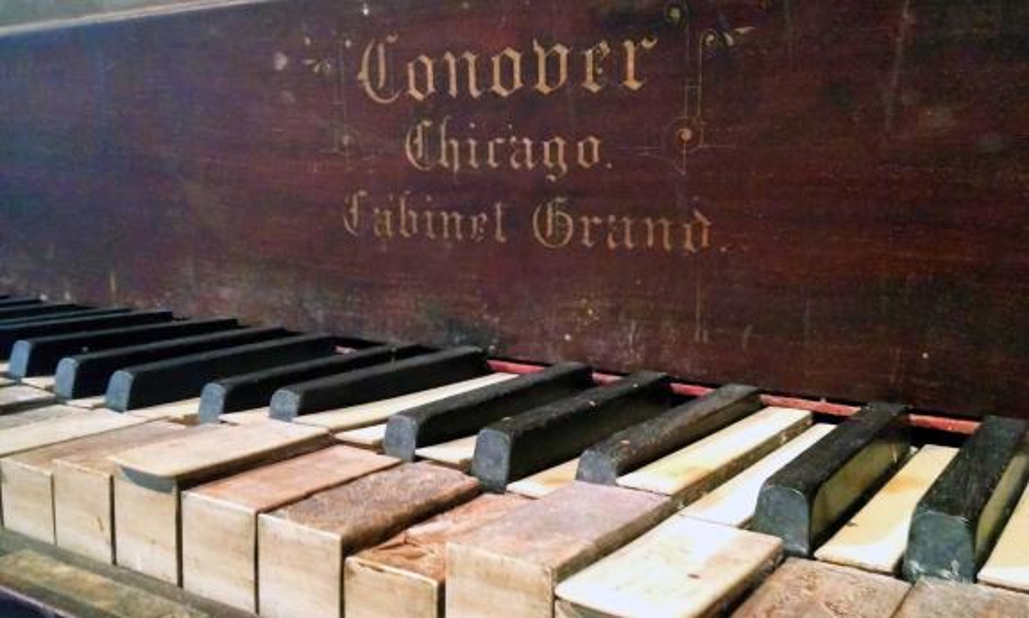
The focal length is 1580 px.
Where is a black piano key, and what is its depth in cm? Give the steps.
Pixel: (117, 359)
Edge pixels: (56, 380), (290, 332)
Span in the image = √((290 - 56)² + (380 - 332)²) = 239 px
Actual span ≈ 8.1 cm
Distance = focal length × actual span / span in the image = 1580 × 8.1 / 239 = 53.5 cm
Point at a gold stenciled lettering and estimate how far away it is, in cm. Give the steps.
Pixel: (498, 70)
Edge pixels: (358, 77), (641, 63)
Span in the image = √((641 - 358)² + (77 - 63)²) = 283 px
Actual span ≈ 9.9 cm
Distance = focal length × actual span / span in the image = 1580 × 9.9 / 283 = 55.3 cm
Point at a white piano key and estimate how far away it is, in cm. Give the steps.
Pixel: (394, 405)
Edge pixels: (294, 421), (514, 375)
Span in the image = √((514 - 294)² + (421 - 375)²) = 225 px
Actual span ≈ 7.0 cm
Distance = focal length × actual span / span in the image = 1580 × 7.0 / 225 = 49.2 cm
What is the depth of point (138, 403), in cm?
51.3
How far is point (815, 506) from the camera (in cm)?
39.1
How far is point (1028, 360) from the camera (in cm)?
46.1
